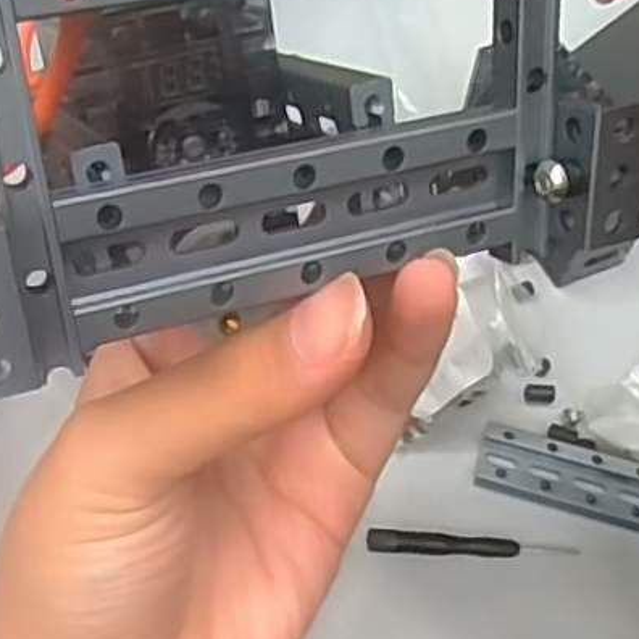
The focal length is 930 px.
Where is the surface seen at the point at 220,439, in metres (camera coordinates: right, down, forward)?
(-0.017, 0.020, 0.156)

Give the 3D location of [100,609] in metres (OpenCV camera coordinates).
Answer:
(-0.040, 0.054, 0.167)

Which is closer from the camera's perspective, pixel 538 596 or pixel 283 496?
pixel 283 496

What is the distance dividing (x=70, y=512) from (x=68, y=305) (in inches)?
1.82

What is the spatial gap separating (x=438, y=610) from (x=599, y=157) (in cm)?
20.1

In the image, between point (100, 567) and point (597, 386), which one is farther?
point (597, 386)

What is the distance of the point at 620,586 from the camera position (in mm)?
327

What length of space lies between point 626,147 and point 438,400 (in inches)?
6.96

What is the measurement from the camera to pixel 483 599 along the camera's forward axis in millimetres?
320

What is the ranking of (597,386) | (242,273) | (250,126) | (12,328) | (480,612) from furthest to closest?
(597,386), (480,612), (250,126), (242,273), (12,328)

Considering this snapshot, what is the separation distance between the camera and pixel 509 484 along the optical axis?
1.105 ft

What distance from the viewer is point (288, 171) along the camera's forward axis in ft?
0.49

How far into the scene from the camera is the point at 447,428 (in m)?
0.35

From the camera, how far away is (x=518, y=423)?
0.36 metres

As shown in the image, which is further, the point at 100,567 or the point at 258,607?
the point at 258,607

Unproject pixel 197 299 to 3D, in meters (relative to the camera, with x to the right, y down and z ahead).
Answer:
(-0.020, -0.003, 0.148)

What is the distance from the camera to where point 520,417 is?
35.8 centimetres

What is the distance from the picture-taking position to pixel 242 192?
0.15 metres

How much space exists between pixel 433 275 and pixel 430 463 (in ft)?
0.65

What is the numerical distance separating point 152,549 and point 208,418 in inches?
1.27

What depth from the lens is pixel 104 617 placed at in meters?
0.17

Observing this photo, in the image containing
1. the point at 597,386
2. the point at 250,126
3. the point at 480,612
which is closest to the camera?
the point at 250,126

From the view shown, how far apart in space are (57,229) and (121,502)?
0.181 feet
